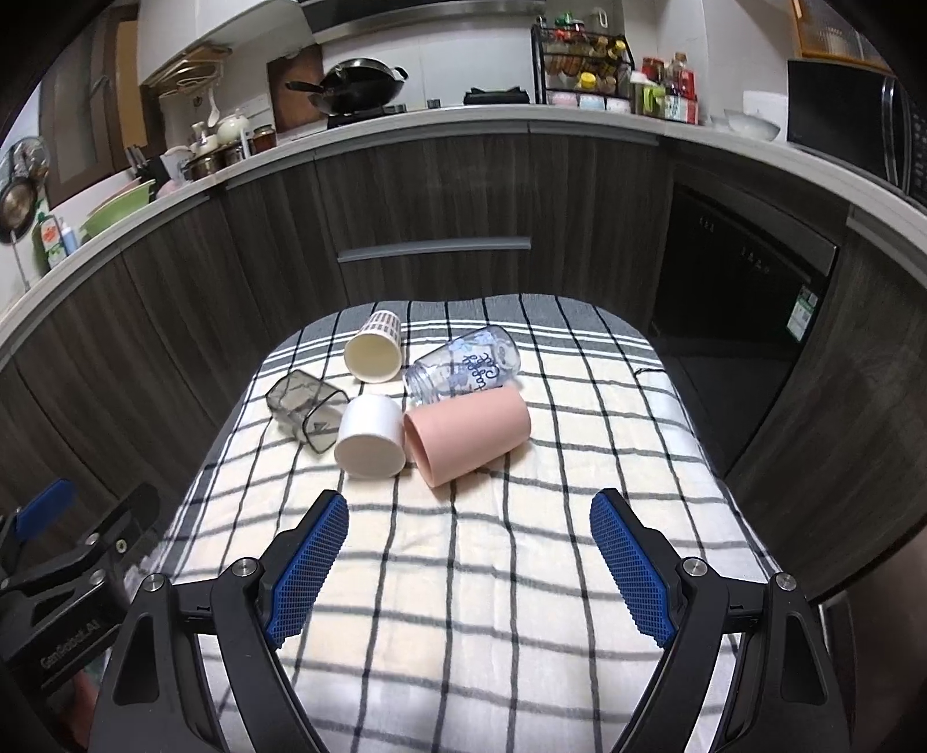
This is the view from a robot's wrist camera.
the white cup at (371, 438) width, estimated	6.1 cm
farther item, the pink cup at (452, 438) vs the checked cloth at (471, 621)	the pink cup
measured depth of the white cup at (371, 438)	30.8 cm
